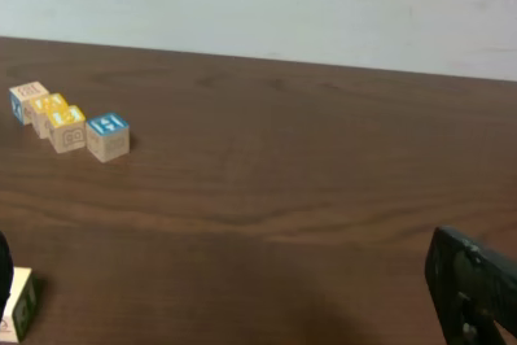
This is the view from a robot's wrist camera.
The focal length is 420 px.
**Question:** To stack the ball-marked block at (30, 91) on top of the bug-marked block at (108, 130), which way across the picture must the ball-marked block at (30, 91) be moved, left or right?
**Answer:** Right.

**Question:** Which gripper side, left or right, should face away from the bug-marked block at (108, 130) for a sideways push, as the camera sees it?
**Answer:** Right.

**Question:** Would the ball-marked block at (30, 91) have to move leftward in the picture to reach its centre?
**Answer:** No.

